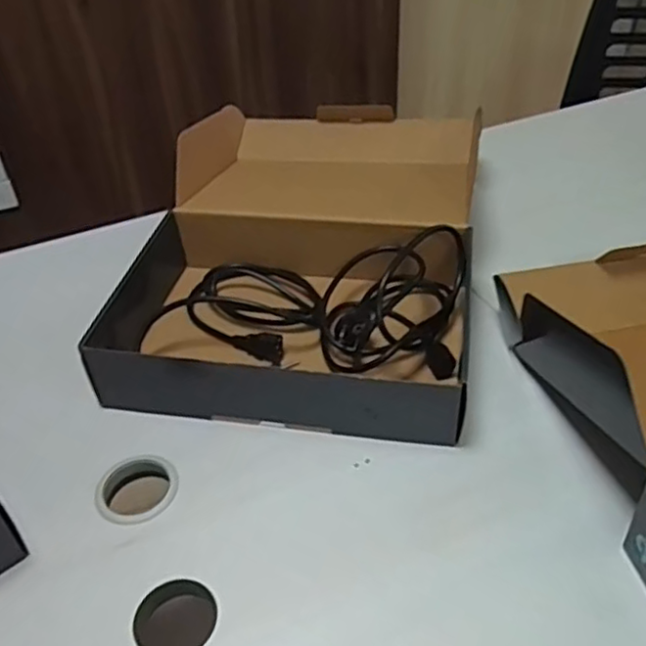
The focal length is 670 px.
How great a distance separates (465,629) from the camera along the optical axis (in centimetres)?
46.1

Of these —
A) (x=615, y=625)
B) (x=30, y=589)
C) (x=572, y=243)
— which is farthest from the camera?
(x=572, y=243)

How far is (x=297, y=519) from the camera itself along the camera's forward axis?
52.8 cm

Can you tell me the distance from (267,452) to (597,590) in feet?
0.89

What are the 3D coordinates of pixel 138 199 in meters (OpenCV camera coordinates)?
(-0.454, -0.305, 1.648)

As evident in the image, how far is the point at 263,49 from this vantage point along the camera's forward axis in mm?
1551

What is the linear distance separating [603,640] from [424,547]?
13.3 centimetres

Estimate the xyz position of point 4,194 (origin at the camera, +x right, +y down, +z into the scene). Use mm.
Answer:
(-788, -318, 1656)

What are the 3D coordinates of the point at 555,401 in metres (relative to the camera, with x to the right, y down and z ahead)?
(0.211, 0.071, 0.607)

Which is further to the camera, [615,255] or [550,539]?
[615,255]

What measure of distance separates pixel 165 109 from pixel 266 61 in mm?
262

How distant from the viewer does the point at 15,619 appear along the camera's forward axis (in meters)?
0.48

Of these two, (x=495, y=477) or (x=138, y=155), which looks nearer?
(x=495, y=477)

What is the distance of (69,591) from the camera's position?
49.8 centimetres

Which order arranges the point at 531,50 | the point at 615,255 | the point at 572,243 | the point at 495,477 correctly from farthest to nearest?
the point at 531,50
the point at 572,243
the point at 615,255
the point at 495,477

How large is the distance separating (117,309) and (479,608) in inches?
18.13

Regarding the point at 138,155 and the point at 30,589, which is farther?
the point at 138,155

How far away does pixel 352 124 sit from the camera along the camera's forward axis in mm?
953

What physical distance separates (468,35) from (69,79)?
1108 millimetres

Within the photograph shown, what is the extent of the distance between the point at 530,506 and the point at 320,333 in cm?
27.0

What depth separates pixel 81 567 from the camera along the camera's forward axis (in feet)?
1.68

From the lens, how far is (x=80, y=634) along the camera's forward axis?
0.47 meters

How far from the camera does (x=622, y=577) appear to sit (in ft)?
1.57
